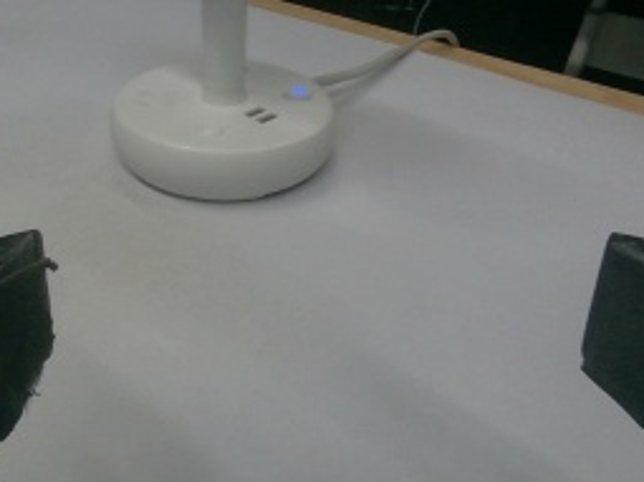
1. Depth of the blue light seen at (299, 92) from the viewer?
29.2cm
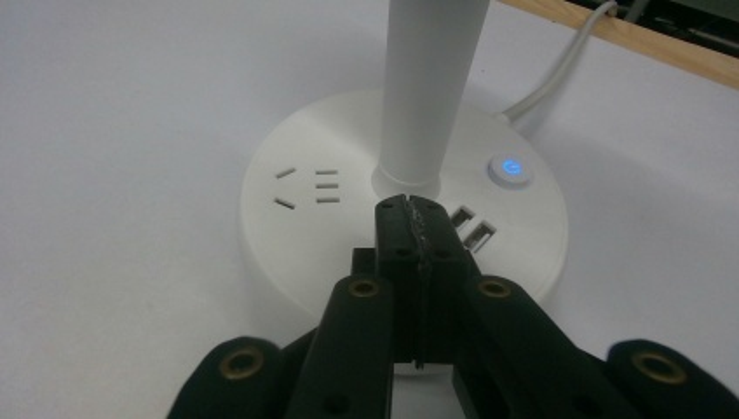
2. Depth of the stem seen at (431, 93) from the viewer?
8.0cm
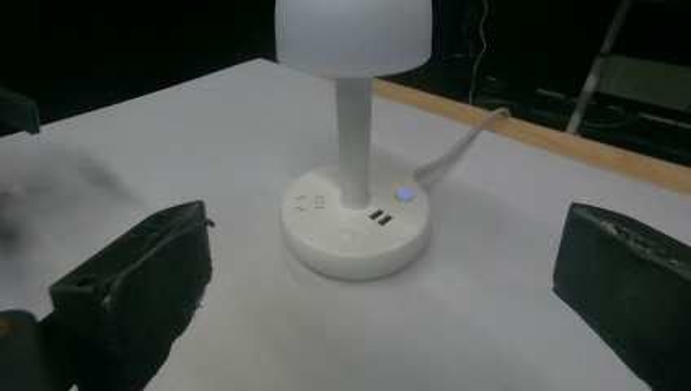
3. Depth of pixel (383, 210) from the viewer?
26.5cm
